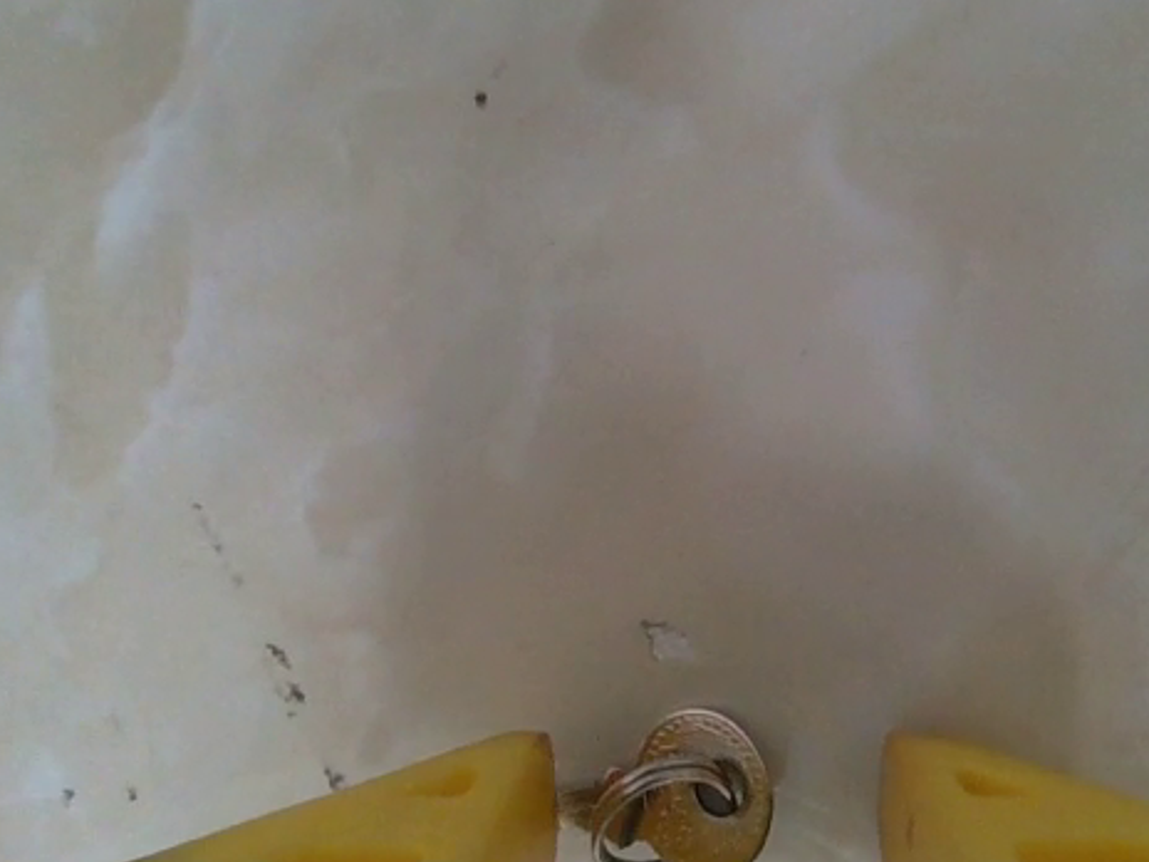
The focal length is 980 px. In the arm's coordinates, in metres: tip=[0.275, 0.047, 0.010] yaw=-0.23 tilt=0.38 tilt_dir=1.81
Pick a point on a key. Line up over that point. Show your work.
Key: at (694, 796)
Going straight down, the gripper lands at: (722, 775)
Error right in the picture: about -0.003 m
Error up in the picture: about -0.002 m
Picture right, in the arm's axes = (cos(yaw), sin(yaw)) = (cos(-0.23), sin(-0.23)) = (0.974, -0.228)
Picture up, in the arm's axes = (-sin(yaw), cos(yaw)) = (0.228, 0.974)
Move = error right * picture right + error up * picture up = -0.003 * (0.974, -0.228) + (-0.002) * (0.228, 0.974) = (-0.003, -0.001) m
Goal = tip + move = (0.275, 0.047) + (-0.003, -0.001) = (0.272, 0.046) m
Distance to move = sqrt((-0.003)^2 + (-0.001)^2) = 0.003 m
Lined up already (within 0.02 m)? 0.003 < 0.02, so yes
